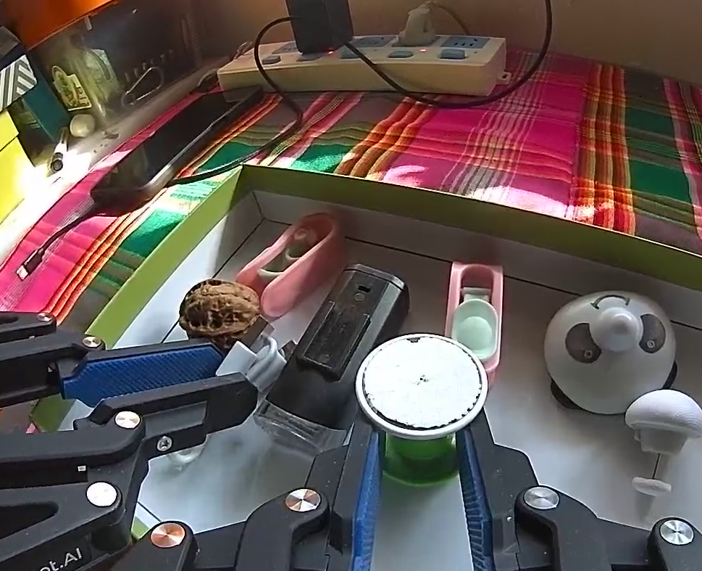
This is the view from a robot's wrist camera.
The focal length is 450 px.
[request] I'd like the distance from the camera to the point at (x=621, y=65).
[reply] ~30.7 cm
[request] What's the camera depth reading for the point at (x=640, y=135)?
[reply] ~23.0 cm
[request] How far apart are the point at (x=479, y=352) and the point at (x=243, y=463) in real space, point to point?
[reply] ~8.6 cm
